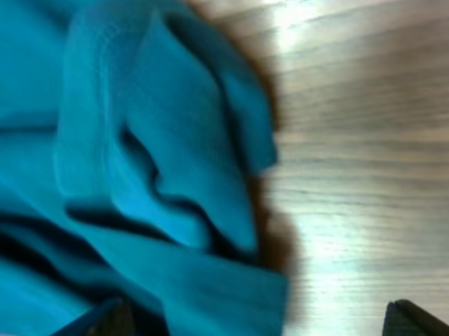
What's the camera's distance to the blue fabric located at 89,133? Roughly is fine. -> 147 mm
Please give the horizontal and the vertical move that line up the jaws with the blue fabric located at 89,133. Roughly is fine. -> left by 69 mm and up by 30 mm
